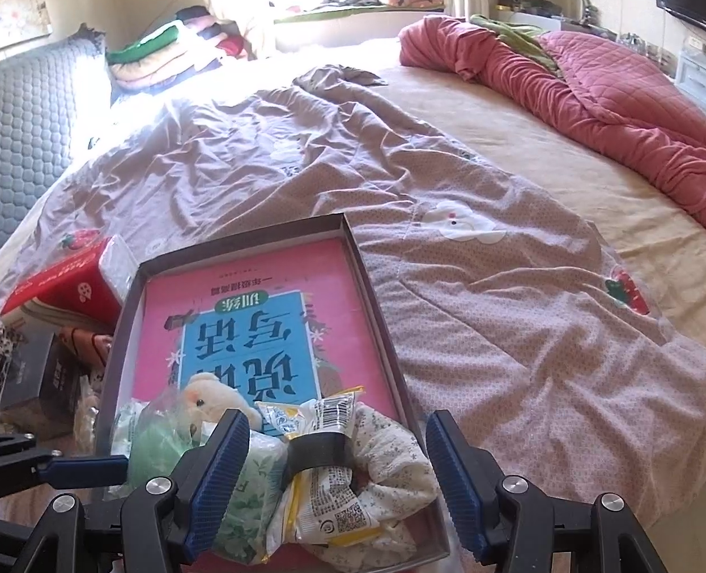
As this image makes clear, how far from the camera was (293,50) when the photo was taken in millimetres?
2291

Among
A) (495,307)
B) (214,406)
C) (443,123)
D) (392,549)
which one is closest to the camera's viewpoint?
(392,549)

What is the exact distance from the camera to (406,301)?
297 mm

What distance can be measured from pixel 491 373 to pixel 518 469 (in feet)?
0.235

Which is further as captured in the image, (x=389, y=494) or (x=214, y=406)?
(x=214, y=406)

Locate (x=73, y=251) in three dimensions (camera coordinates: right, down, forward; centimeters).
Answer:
(-47.2, -7.5, 45.5)

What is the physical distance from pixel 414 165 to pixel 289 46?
2.587 m

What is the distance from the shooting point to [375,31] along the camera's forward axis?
2.295 metres

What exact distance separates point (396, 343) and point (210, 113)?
0.720m

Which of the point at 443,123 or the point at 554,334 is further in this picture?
the point at 443,123

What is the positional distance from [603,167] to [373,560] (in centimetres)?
63.9

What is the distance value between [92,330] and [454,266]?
367 mm

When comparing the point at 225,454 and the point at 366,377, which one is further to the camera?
the point at 366,377

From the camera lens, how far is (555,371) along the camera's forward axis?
0.230 meters

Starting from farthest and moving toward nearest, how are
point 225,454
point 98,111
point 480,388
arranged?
point 98,111, point 480,388, point 225,454

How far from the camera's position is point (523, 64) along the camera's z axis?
65.7 cm

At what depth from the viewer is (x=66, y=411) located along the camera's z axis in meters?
0.227

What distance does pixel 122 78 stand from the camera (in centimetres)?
131.4

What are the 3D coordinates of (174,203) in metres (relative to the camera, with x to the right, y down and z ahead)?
(-0.268, -0.133, 0.475)

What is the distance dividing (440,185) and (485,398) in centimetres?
29.1

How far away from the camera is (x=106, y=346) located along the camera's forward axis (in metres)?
0.254

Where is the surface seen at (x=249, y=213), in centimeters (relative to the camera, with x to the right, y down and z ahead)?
(-11.7, -8.5, 38.4)

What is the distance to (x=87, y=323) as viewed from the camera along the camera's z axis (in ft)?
0.944
